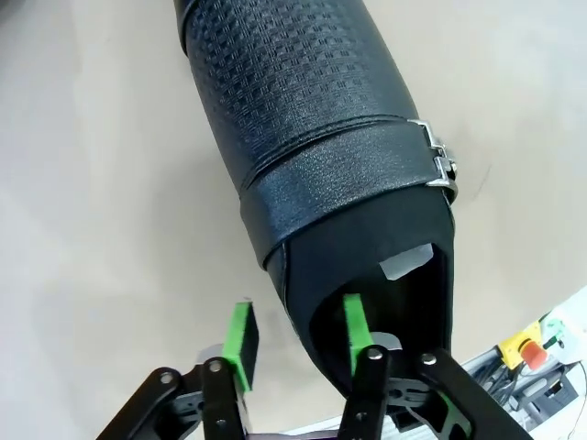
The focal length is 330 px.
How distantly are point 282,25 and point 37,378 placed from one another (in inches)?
12.81

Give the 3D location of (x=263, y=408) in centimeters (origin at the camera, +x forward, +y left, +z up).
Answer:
(25.4, 2.7, -15.6)

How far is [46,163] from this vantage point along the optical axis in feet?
0.498

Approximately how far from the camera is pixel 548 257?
24.4 centimetres

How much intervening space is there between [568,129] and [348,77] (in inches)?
8.92

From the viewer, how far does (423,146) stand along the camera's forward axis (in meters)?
0.102

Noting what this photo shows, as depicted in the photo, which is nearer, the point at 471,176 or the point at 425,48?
the point at 425,48

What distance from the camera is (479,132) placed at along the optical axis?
18.7 cm

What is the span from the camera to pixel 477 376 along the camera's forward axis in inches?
19.77

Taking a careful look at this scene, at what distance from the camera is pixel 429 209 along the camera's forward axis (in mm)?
99

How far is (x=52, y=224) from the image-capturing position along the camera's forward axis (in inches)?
6.54

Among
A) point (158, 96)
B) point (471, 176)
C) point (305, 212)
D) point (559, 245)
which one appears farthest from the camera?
point (559, 245)

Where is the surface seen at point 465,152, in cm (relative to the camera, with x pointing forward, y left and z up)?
(19.1, -10.9, 4.6)

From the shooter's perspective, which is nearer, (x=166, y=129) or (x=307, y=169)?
(x=307, y=169)

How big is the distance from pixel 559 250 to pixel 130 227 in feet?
1.151

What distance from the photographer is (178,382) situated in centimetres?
9.5

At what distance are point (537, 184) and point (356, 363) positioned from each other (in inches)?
8.58
